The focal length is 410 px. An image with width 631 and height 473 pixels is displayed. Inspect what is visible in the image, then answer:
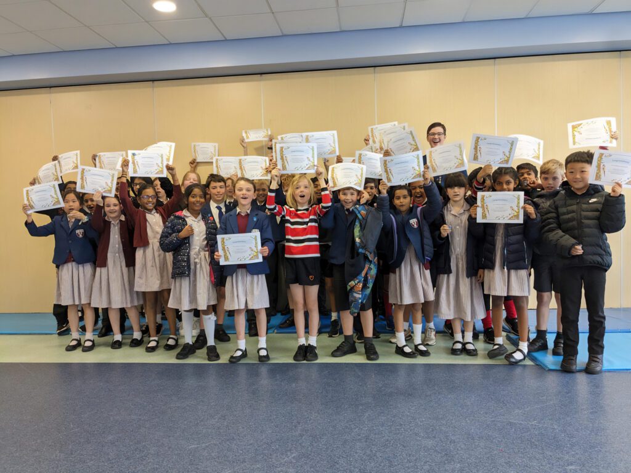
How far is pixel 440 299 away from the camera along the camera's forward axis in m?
3.54

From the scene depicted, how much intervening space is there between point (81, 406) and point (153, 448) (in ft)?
2.93

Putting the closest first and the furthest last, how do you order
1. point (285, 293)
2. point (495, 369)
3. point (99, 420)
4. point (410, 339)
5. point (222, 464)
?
point (222, 464) < point (99, 420) < point (495, 369) < point (410, 339) < point (285, 293)

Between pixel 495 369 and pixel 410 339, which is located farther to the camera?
pixel 410 339

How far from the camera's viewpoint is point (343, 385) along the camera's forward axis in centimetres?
294

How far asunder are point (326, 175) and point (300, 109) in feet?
3.81

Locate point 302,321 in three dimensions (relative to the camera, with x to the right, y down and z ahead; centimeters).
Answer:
(-11, 74, 359)

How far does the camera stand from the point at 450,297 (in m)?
3.52

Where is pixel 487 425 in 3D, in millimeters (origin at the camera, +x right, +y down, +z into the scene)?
(968, 1066, 2324)

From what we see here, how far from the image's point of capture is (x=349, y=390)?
2.84m

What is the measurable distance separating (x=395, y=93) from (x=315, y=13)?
4.70 ft

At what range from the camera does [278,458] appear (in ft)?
6.73

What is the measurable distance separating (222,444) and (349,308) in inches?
63.7

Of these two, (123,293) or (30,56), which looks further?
(30,56)

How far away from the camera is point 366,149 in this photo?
4.57m

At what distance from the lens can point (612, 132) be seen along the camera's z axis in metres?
3.94

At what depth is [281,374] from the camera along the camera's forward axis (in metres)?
3.18

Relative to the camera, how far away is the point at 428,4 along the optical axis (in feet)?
14.4

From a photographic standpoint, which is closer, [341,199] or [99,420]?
[99,420]

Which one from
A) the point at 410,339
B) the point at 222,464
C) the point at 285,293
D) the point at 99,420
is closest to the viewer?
the point at 222,464

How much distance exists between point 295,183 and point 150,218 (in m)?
1.53

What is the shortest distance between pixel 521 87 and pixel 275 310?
410 centimetres

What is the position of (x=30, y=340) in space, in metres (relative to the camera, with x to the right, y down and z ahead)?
(-3.07, 1.12, 4.43)
